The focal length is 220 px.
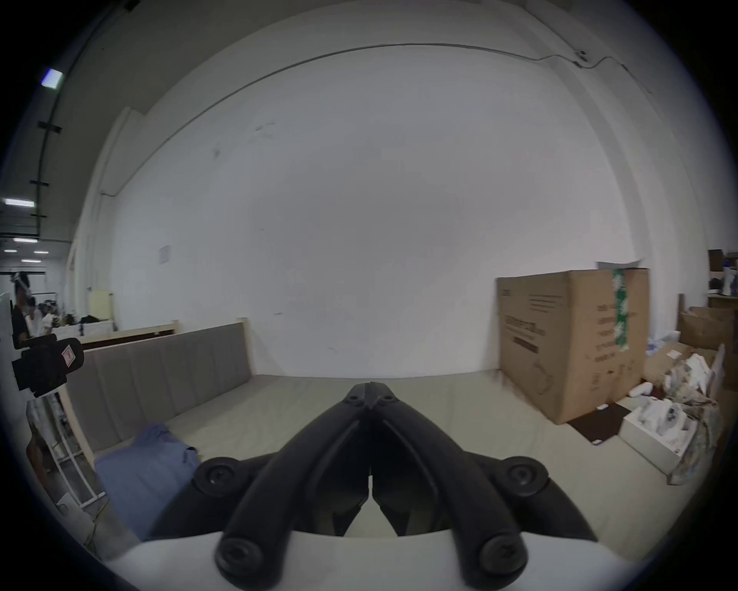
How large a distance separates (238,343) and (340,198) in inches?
42.24

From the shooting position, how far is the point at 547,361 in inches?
22.54

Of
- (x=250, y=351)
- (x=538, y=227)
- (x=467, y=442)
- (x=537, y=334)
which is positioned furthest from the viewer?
(x=250, y=351)

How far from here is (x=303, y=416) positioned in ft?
2.495

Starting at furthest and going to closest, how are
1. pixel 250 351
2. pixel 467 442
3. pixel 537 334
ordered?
pixel 250 351 > pixel 537 334 > pixel 467 442

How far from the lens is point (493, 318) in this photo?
106.5 cm

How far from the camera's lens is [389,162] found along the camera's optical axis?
1.127 m

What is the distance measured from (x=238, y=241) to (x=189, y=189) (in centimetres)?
98.0

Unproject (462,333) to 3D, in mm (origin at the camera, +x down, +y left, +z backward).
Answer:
(200, -501, -1096)

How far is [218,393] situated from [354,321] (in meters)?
0.876

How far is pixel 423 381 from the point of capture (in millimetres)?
1047

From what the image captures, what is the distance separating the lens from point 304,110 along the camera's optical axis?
3.949ft

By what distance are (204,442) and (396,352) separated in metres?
0.994

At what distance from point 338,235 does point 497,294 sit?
93.7cm

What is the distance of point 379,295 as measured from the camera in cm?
116.1

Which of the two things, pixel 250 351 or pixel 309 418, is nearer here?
pixel 309 418

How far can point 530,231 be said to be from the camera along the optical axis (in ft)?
3.305

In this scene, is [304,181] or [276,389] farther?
[304,181]

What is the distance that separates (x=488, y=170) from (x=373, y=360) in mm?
1307

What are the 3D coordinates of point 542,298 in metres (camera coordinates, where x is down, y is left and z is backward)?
(0.011, -0.620, -0.622)

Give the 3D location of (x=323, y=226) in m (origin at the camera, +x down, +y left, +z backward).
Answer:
(-0.402, 0.262, -1.201)

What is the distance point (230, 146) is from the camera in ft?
4.331

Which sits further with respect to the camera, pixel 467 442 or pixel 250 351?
pixel 250 351
